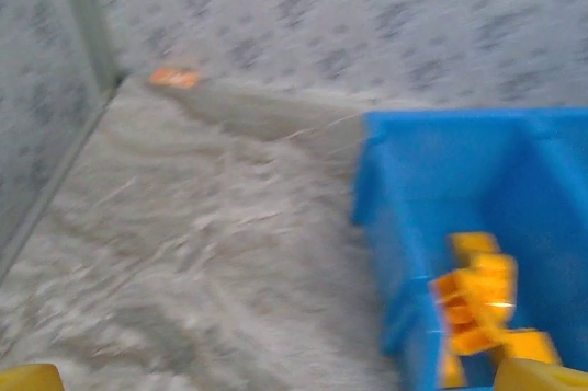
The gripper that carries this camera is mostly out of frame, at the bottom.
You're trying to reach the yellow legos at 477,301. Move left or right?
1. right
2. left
1
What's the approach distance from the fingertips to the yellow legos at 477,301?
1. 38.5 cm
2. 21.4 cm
2
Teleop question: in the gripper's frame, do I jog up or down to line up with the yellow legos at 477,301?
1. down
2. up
1
